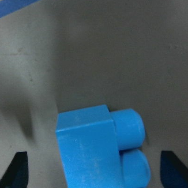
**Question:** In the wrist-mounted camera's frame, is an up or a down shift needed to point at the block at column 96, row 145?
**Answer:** up

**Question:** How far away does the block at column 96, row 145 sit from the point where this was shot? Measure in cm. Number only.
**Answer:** 13.9

